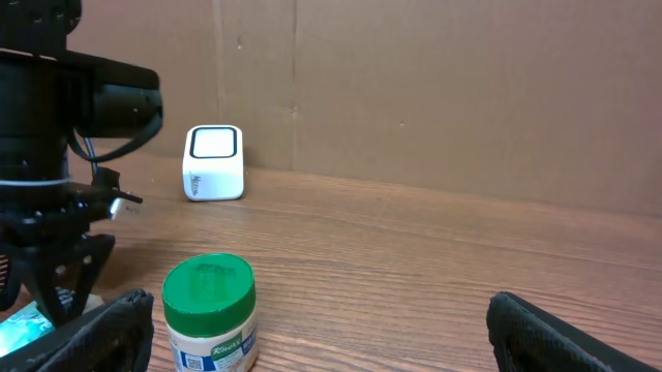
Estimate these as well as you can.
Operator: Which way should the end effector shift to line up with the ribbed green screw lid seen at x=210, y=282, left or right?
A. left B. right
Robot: A.
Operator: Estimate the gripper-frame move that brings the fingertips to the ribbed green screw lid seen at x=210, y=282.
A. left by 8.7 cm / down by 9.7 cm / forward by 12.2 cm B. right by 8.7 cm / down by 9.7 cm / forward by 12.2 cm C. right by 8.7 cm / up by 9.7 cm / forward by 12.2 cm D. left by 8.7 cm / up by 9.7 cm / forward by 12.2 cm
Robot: A.
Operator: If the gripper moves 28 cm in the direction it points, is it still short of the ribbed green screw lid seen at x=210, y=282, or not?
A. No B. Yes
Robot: A.
